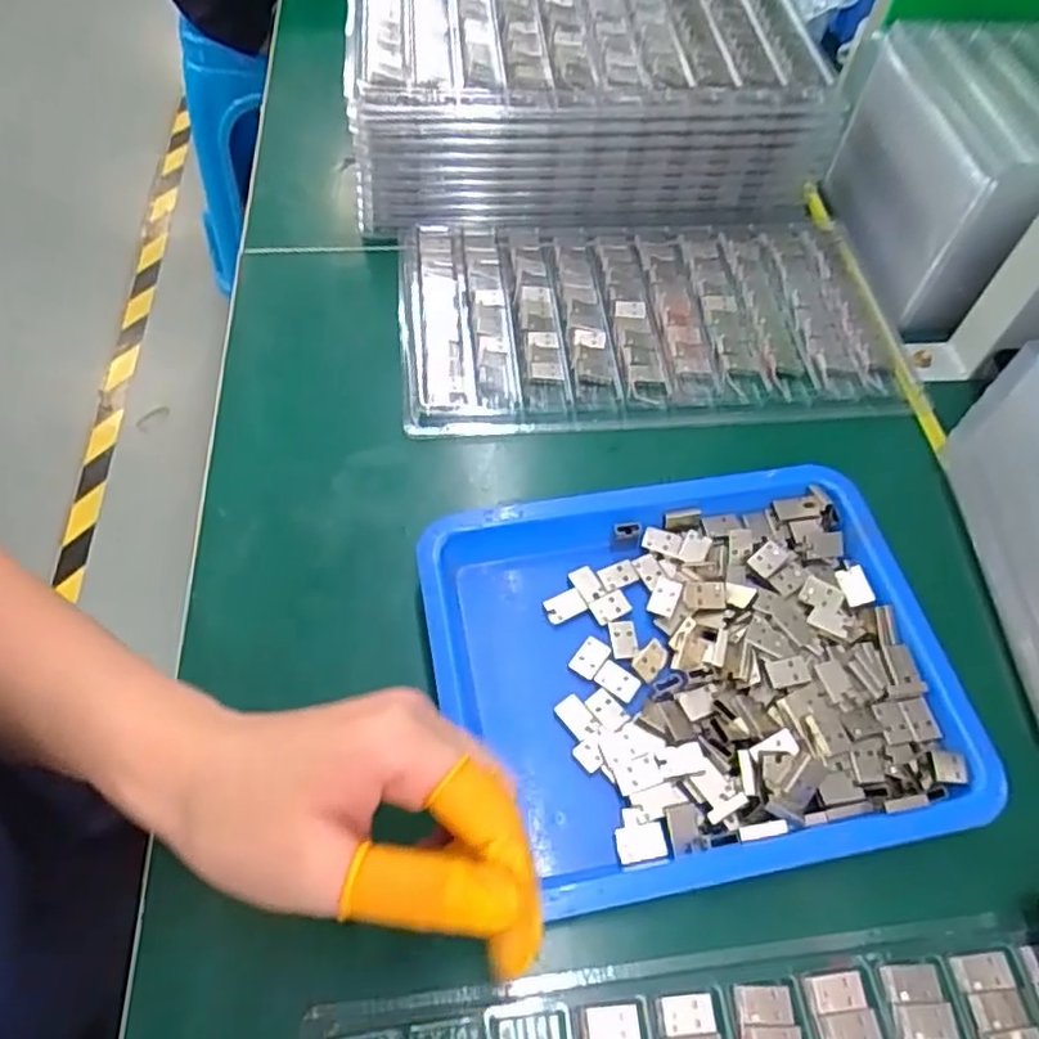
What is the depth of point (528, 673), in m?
0.32
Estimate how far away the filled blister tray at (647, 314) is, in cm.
46.3
